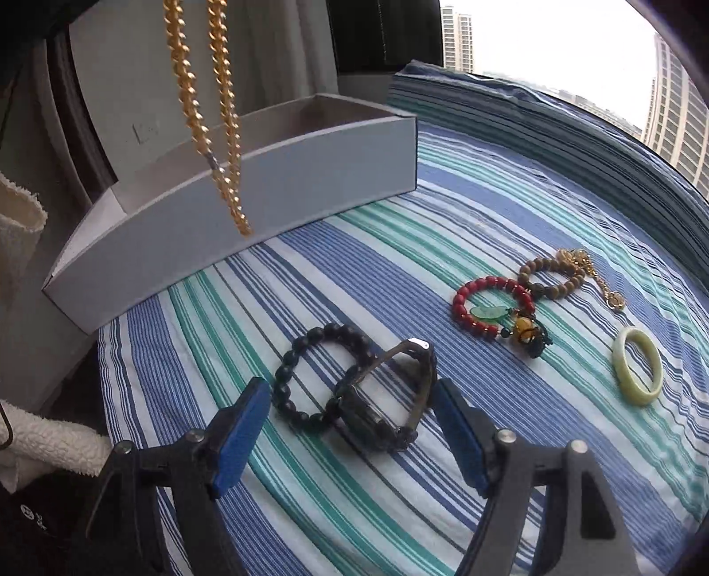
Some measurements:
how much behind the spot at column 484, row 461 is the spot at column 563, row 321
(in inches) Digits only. 4.5
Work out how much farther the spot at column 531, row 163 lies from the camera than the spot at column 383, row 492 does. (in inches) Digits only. 8.9
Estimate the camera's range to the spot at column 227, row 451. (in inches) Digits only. 2.8
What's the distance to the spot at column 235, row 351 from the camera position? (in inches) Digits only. 7.9
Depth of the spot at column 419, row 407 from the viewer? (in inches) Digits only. 6.2
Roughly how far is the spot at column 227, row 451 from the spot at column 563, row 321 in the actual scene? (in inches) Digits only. 9.8
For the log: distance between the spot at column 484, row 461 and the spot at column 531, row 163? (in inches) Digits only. 20.0
